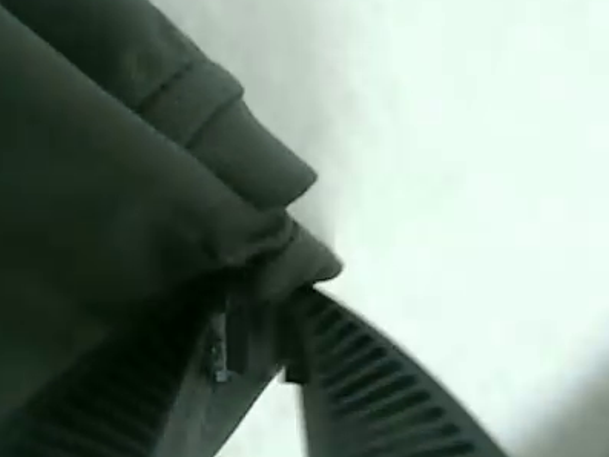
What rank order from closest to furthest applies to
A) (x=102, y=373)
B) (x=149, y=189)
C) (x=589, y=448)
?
(x=102, y=373)
(x=149, y=189)
(x=589, y=448)

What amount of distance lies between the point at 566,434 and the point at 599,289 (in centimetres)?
3.4

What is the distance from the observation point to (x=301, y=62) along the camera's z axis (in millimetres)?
116

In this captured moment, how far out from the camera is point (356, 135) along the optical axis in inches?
4.77

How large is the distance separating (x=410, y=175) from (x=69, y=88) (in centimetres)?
6.1

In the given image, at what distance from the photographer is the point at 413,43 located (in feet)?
0.377

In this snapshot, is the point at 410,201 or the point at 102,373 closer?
the point at 102,373

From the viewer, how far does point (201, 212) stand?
4.85 inches

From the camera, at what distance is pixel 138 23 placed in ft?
0.364

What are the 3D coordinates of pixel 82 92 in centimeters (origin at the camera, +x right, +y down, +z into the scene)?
(-3.8, -2.3, 11.5)

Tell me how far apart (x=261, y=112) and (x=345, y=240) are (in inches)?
1.14

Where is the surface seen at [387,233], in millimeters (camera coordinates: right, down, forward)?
(15, 1, 129)

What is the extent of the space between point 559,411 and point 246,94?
0.091m

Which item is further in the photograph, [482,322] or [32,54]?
[482,322]

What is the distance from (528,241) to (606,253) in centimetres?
1.5

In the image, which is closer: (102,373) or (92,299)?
(102,373)

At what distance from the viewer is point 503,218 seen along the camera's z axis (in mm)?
128

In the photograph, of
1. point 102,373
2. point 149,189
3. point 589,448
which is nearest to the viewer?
point 102,373

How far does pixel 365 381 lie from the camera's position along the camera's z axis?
0.101 m

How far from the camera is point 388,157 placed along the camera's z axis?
0.123 metres

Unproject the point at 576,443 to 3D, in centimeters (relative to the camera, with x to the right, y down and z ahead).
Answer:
(5.7, 4.5, 15.0)

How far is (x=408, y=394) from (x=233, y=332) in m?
0.038

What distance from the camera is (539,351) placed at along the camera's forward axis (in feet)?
0.460
